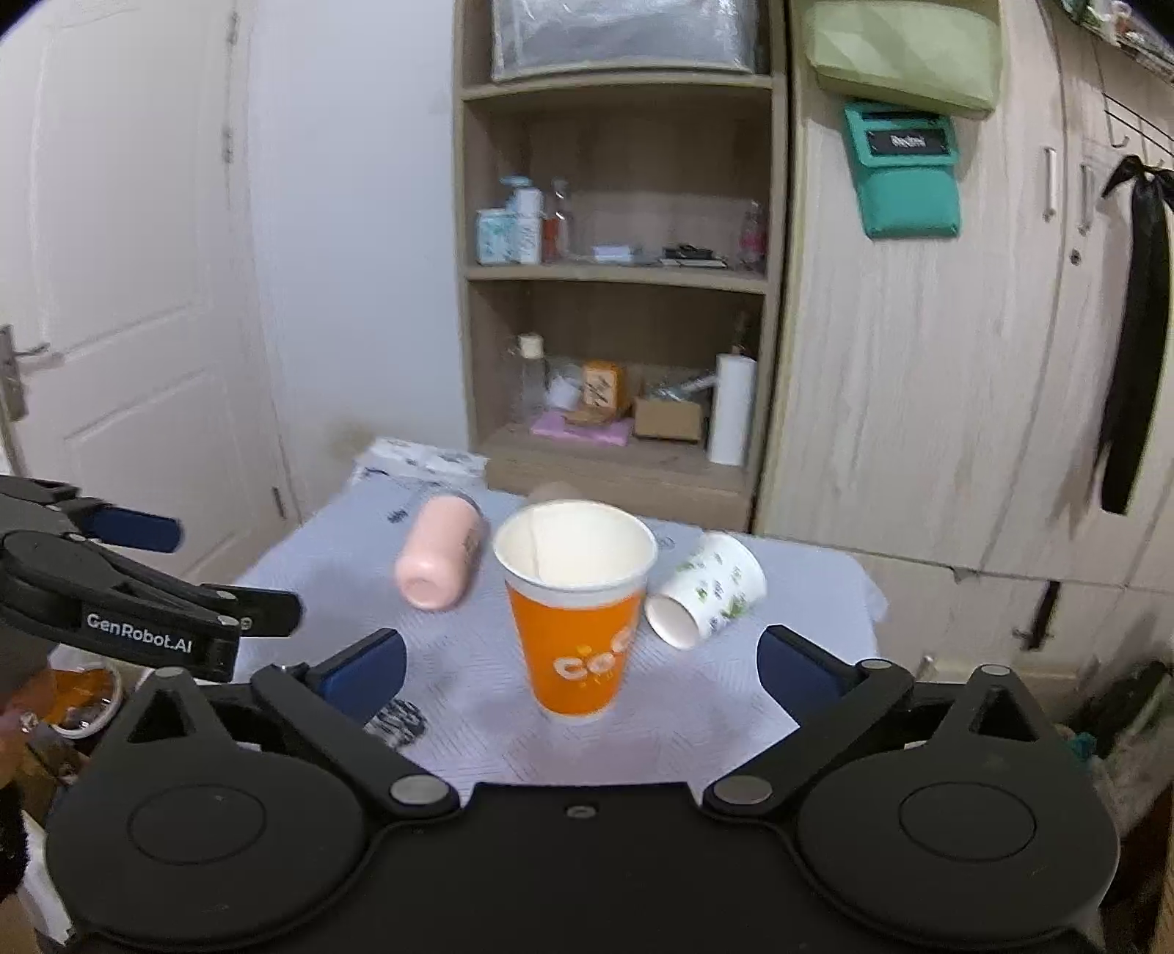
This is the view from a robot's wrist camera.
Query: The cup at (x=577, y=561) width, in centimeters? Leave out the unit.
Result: 7.9
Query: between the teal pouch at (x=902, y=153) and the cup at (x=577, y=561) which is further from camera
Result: teal pouch
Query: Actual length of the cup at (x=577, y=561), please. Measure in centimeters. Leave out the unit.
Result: 13.3
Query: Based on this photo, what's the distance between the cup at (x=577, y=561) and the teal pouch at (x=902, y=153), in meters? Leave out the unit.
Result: 0.591
